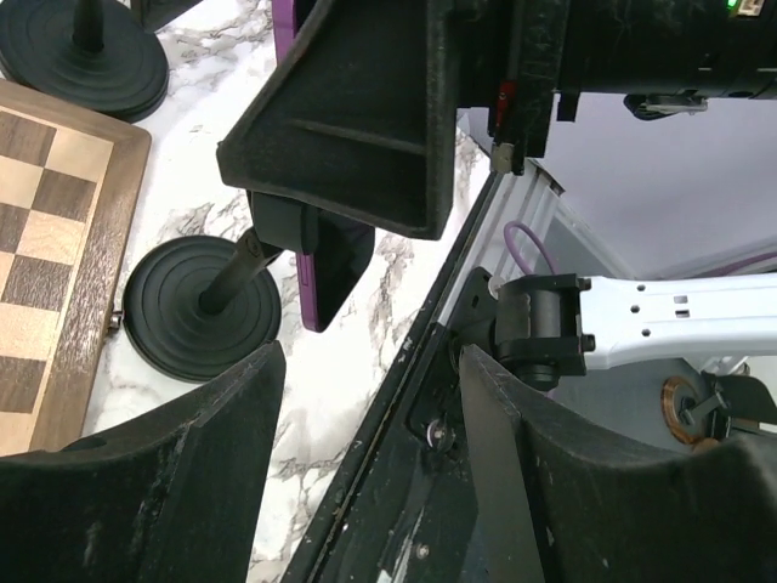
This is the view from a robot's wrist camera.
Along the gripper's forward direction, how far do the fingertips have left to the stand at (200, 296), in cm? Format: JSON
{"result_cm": 14.0}
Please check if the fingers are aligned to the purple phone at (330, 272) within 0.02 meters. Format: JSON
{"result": false}
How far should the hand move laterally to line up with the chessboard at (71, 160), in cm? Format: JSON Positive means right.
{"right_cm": -20.8}
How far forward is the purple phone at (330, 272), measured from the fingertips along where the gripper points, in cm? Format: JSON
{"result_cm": 6.4}
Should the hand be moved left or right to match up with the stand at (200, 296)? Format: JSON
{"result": "left"}
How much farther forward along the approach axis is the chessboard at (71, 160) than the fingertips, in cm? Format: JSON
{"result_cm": 19.0}
